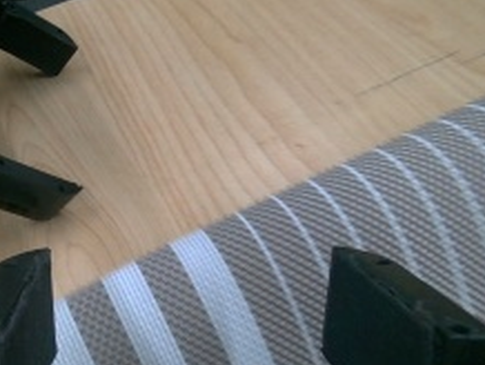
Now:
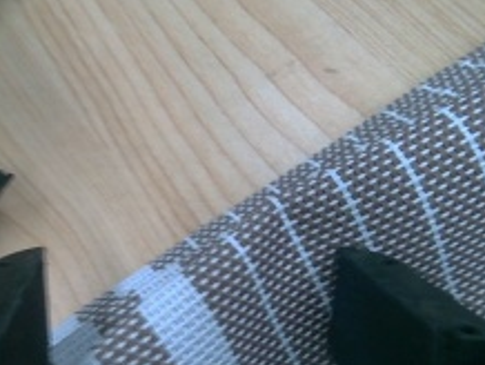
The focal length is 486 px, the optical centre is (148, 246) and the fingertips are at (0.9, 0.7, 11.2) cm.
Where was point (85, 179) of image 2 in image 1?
[130, 196]
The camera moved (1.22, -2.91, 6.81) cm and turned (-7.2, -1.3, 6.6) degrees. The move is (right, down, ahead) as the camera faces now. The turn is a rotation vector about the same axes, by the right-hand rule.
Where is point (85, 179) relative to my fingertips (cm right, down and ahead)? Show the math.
In image 1: (130, 196)
Lens distortion: small
Without the rotation = (130, 196) rotated by (7.2, 1.3, -6.6) degrees = (131, 135)
Shift in x = 131 - 85 = 46 px
Pixels from centre = 131 - 148 = -17 px
Depth = (focal length · move right - pixels from centre · move ahead) / shift = (486 · 1.22 - (-17) · 6.81) / 46 = (592.92 - (-115.77)) / 46 = 708.69 / 46 = 15.4 cm
Right of the camera = (x - centre x) · depth / focal length = (85 - 148) · 15.4 / 486 = -2.0 cm
Down from the camera = (y - centre y) · depth / focal length = (179 - 246) · 15.4 / 486 = -2.1 cm
Offset = (right, down, depth) - fingertips = (-2.0, -2.1, 15.4) - (0.9, 0.7, 11.2) = (-2.9, -2.8, 4.2) cm
Between the fingers? no
